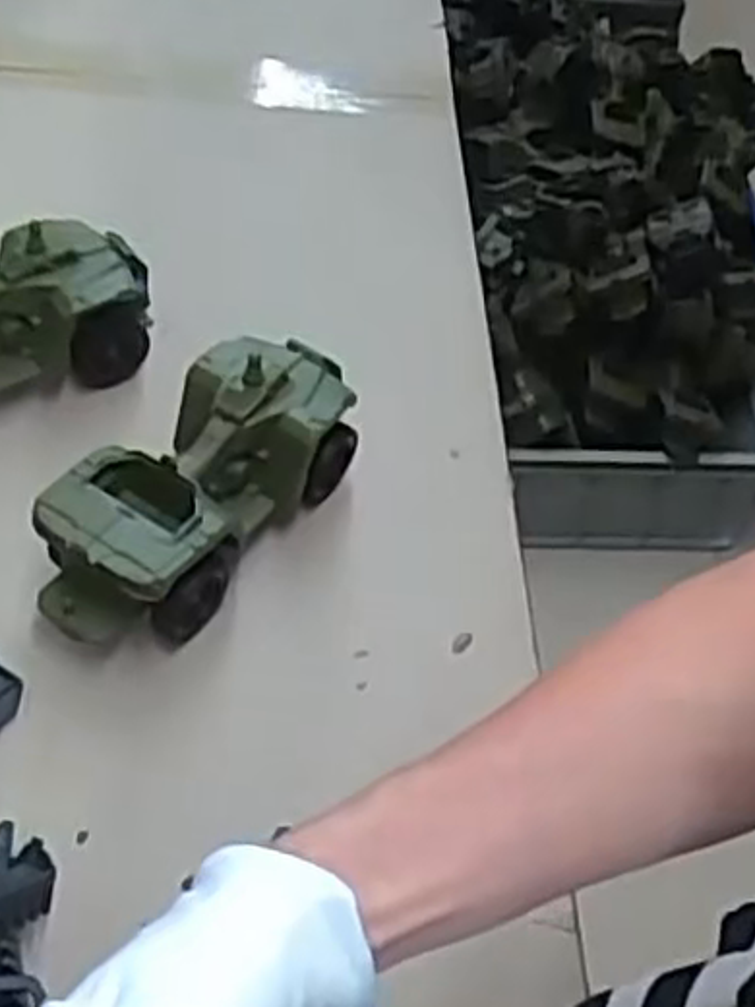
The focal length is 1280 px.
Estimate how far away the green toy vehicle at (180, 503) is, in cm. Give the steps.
Opposite edges: (326, 355), (55, 626)
True size ≈ 18.9 cm
Apparent size = √((326 − 55)² + (626 − 355)²) = 383 px
Depth = focal length × true size ÷ apparent size = 1280 × 18.9 ÷ 383 = 63.2 cm
